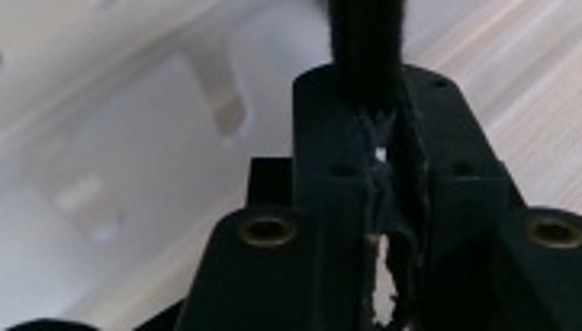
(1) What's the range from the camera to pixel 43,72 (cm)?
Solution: 20.7 cm
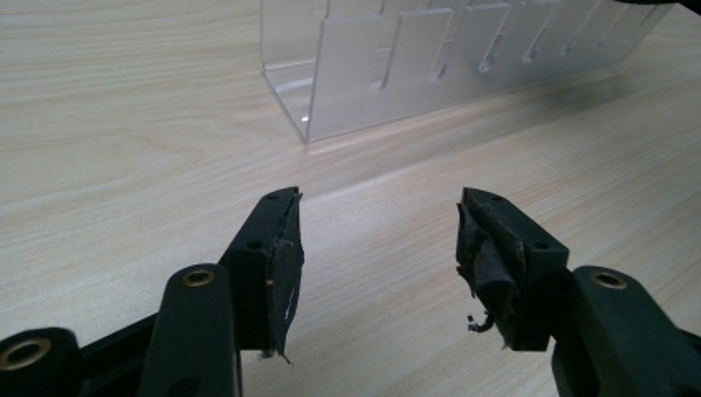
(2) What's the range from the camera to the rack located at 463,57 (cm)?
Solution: 19.2 cm
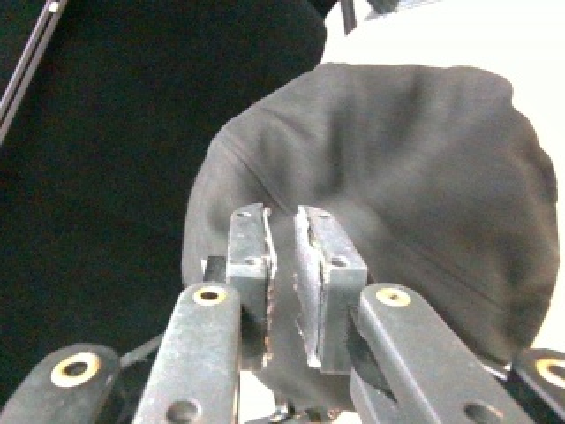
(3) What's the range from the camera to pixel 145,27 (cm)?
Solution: 104.6 cm
